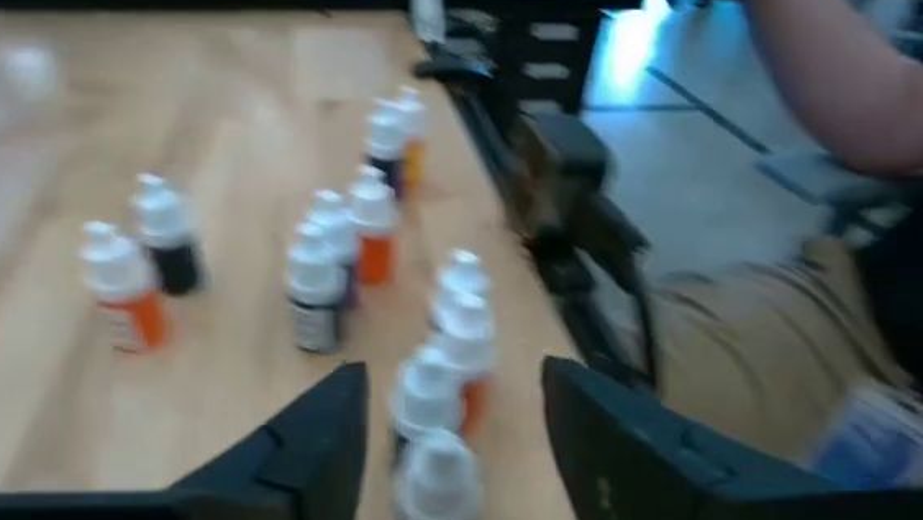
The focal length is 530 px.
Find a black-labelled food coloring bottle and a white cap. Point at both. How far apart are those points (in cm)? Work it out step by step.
Black-labelled food coloring bottle: pixel (317, 273), depth ≈ 18.9 cm
White cap: pixel (120, 279), depth ≈ 18.7 cm
Difference in the image plane ≈ 7.0 cm
Depth difference = 18.9 - 18.7 = 0.2 cm
Straight-line distance = sqrt(difference in the image plane^2 + depth difference^2) = sqrt(7.0^2 + 0.2^2) = 7.0 cm
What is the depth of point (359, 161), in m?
0.33
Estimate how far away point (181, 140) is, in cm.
34.6
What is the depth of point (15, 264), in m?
0.24
